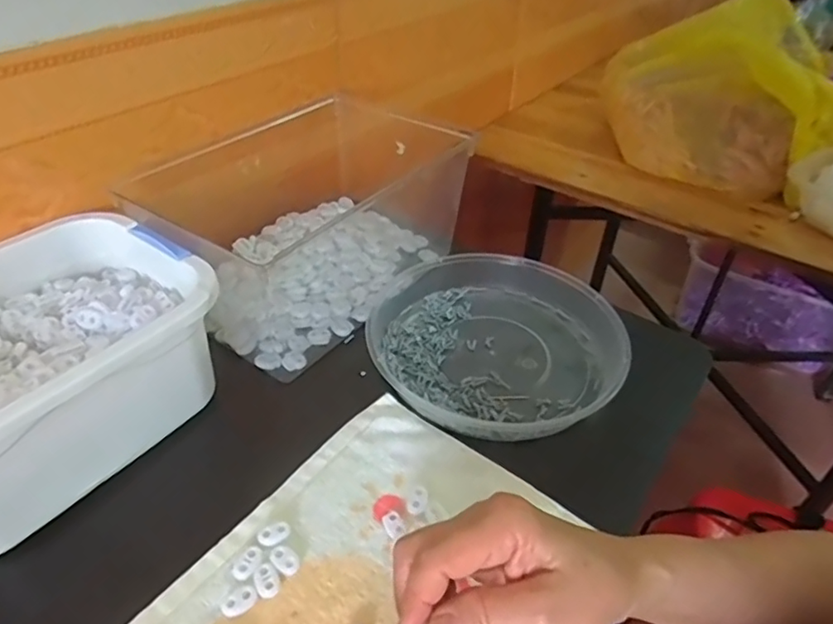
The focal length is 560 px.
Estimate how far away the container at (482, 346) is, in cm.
53.5
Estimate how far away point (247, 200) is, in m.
0.537
